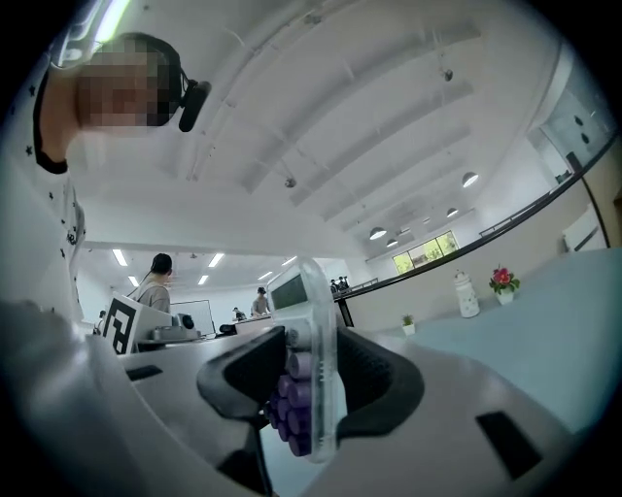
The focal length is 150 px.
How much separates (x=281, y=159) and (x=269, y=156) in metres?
0.22

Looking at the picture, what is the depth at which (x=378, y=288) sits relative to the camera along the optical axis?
74.6 cm

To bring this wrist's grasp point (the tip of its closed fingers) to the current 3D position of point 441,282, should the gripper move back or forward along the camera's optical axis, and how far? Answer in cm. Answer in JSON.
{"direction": "forward", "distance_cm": 44.6}

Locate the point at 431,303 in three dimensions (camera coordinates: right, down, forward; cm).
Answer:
(57.4, 24.8, 57.0)

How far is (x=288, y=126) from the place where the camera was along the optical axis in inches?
75.46

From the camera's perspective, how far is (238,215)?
2.54 m

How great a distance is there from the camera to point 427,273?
0.60 m

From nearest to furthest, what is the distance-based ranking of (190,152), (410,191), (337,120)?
(190,152)
(337,120)
(410,191)

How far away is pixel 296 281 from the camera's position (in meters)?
0.10

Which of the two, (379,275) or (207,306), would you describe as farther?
(379,275)

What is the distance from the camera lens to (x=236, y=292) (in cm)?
531.9

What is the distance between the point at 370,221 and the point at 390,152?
2.70 meters

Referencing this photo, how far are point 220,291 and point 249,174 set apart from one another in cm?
447.4

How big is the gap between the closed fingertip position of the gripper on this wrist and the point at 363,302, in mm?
783

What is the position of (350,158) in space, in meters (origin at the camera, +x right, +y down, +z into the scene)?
(0.846, -2.089, 2.910)

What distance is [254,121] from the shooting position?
163.0 cm

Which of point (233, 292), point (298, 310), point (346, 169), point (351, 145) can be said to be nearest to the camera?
point (298, 310)

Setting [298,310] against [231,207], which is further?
[231,207]

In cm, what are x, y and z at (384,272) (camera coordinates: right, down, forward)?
(284.4, 81.0, 544.9)

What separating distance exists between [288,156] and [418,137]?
3.24 meters

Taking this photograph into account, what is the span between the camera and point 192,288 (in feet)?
14.05

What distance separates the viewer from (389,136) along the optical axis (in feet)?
8.01

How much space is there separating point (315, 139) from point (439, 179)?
4.81 m

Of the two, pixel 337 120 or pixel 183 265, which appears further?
pixel 183 265

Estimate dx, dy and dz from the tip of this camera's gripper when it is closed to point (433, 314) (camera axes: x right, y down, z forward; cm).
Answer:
(59.1, 24.7, 45.0)

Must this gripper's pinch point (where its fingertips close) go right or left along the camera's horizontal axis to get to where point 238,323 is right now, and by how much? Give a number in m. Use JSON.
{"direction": "left", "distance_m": 0.940}

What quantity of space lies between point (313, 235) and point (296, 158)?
6.806 ft
